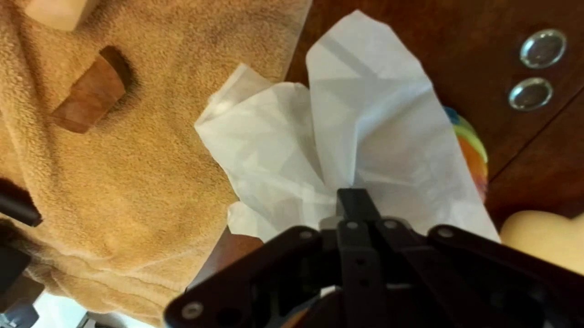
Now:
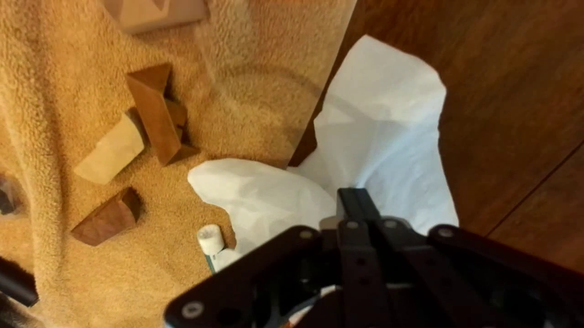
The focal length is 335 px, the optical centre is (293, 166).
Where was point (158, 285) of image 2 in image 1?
[172, 187]
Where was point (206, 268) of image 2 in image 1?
hidden
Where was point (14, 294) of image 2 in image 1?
[15, 214]
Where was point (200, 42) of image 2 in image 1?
out of view
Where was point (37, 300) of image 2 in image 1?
[41, 220]
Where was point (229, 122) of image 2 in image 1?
out of view
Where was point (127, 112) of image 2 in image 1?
out of view
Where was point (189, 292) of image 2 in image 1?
on the gripper
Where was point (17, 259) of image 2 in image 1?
[8, 175]
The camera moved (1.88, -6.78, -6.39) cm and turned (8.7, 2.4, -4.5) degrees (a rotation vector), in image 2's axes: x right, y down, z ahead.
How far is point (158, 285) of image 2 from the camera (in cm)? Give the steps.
In image 1: (172, 187)
Lens distortion: small
With the camera's turn undone = (172, 187) rotated by (-8.7, -2.4, 4.5) degrees = (150, 229)
Parallax in y = 229 - 285 = -56 px
Pixels from centre = 229 - 166 = 63 px
Depth = (focal length * move down - pixels from centre * move ahead) / parallax = (335 * (-6.78) - 63 * (-6.39)) / (-56) = (-2271.3 - (-402.57)) / (-56) = -1868.73 / (-56) = 33.4 cm
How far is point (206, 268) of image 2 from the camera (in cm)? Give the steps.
In image 1: hidden, so can't triangulate
Depth by eye: about 30.7 cm
